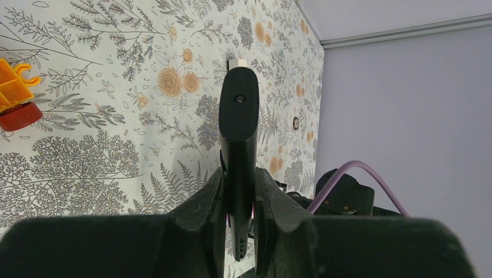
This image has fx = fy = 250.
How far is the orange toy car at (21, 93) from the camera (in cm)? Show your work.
Actual span ≈ 5.2 cm
Edges: (21, 63), (21, 128)
Apparent span = 128 − 63 = 65 px
Depth = focal length × actual span ÷ apparent span = 250 × 5.2 ÷ 65 = 20.0 cm
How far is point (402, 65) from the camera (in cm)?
85.9
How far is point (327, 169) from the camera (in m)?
0.95
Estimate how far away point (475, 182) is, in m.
0.73
